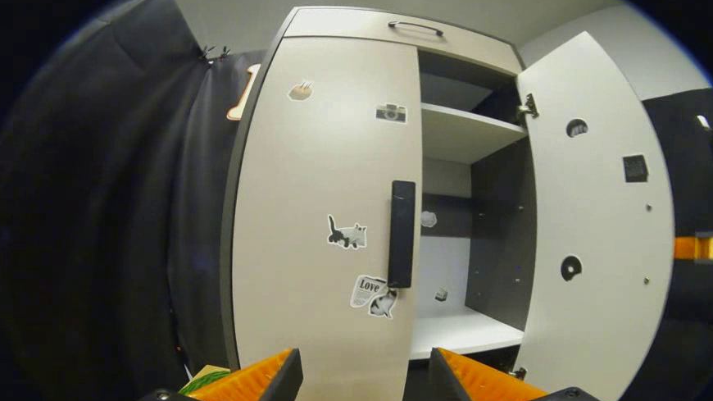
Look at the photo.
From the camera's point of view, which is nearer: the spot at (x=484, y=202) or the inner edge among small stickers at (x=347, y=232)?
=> the inner edge among small stickers at (x=347, y=232)
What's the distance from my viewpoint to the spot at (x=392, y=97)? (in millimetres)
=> roughly 372 mm
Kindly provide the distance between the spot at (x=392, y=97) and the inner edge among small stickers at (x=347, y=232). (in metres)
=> roughly 0.239 m
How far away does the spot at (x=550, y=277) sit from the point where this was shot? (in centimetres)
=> roughly 31.9 cm
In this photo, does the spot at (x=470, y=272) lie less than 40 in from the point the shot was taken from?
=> yes
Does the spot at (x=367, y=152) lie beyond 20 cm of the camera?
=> yes
